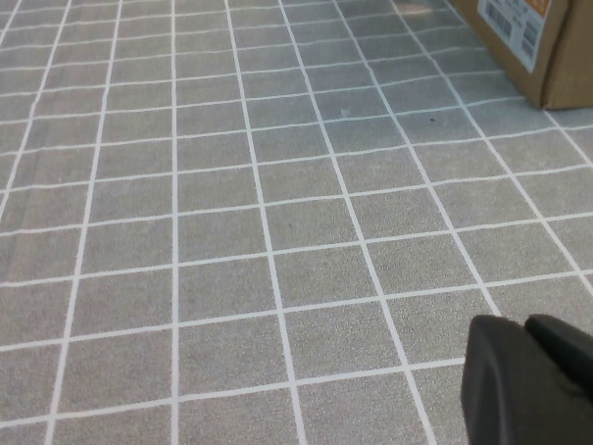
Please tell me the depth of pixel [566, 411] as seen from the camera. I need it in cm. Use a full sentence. Relative to the camera, pixel [566, 411] sits at a depth of 7.5 centimetres.
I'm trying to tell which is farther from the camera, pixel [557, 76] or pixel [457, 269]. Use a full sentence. Depth comparison of pixel [557, 76] and pixel [457, 269]: the farther is pixel [557, 76].
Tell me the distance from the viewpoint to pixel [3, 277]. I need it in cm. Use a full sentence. The z-distance from the camera to pixel [3, 277] is 30.6 centimetres.
